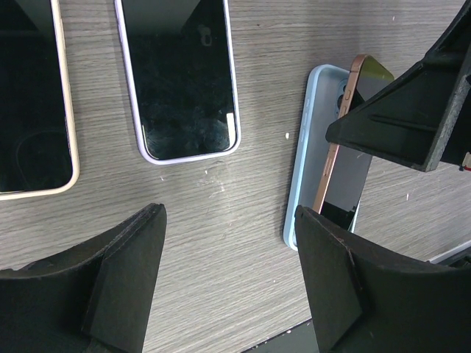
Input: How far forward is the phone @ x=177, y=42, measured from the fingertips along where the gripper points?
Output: 11.3 cm.
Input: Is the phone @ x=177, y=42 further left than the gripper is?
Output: Yes.
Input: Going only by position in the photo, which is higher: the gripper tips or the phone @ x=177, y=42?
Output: The phone @ x=177, y=42.
